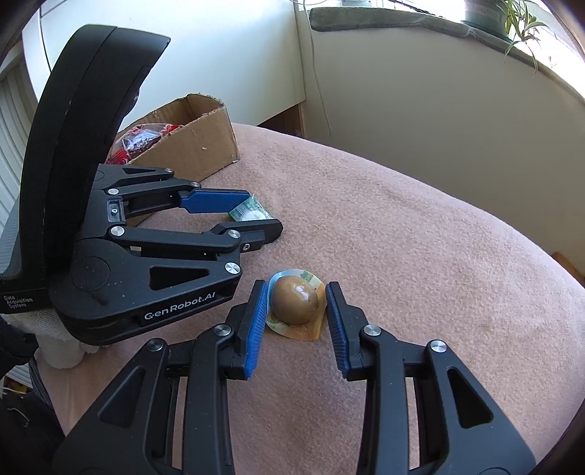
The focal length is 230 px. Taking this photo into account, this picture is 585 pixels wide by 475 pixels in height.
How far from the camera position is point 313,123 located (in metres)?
0.680

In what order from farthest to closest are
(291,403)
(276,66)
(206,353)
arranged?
(276,66), (291,403), (206,353)

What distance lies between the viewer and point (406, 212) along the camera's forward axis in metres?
0.158

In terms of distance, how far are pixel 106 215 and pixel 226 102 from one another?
1.609 ft

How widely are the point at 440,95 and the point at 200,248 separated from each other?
568 mm

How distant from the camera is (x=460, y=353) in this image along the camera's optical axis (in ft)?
0.296

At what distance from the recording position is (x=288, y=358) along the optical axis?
0.110 meters

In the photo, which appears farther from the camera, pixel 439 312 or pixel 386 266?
pixel 386 266

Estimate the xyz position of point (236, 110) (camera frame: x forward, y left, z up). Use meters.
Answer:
(0.489, 0.141, 0.316)

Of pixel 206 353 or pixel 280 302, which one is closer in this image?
pixel 206 353

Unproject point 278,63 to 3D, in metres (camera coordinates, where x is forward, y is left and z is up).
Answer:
(0.487, 0.039, 0.483)

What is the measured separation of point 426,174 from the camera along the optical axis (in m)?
0.527

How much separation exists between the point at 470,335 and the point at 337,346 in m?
0.091

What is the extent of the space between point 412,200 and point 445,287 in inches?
3.06

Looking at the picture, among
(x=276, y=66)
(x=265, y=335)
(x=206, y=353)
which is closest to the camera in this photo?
(x=206, y=353)

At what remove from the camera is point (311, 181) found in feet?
0.626

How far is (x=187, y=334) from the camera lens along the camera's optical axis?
123 millimetres

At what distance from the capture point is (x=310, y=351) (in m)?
0.111

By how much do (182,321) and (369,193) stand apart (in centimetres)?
16.9

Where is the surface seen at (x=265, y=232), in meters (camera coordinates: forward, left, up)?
(0.148, 0.018, 0.003)

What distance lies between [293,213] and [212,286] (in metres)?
0.098

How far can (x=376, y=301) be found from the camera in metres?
0.122

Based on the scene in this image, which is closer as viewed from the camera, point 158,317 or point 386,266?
point 158,317
